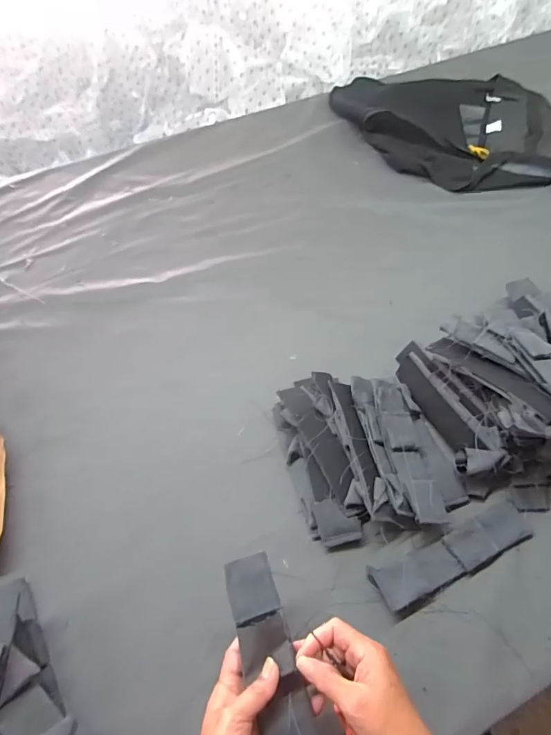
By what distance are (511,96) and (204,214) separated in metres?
0.867

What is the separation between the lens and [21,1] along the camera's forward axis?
5.483 feet

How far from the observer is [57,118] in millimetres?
1446

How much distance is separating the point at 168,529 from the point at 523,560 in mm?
420

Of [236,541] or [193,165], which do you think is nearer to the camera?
[236,541]

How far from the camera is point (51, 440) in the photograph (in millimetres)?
631

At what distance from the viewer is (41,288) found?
81.5 cm

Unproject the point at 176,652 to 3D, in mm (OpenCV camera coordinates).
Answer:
(-108, 312, 475)

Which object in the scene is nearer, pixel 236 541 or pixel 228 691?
pixel 228 691

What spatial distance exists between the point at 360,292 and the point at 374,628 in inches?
20.39

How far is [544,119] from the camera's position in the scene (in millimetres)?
1117

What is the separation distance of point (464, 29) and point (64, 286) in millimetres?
1399

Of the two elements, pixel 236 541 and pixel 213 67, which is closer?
pixel 236 541

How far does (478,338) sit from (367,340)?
0.187 m

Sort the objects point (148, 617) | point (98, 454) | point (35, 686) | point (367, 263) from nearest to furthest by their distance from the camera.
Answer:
point (35, 686) → point (148, 617) → point (98, 454) → point (367, 263)

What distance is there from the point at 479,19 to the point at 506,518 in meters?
1.517

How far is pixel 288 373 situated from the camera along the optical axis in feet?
2.242

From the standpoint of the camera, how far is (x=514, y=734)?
1035mm

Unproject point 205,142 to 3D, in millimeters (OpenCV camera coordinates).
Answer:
(-164, -526, 1107)

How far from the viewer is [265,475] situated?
1.912ft

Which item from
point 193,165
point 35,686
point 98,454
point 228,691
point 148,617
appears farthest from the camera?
point 193,165

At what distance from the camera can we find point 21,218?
3.124ft

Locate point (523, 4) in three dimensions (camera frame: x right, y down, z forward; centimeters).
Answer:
(80.8, -117.0, 151.5)
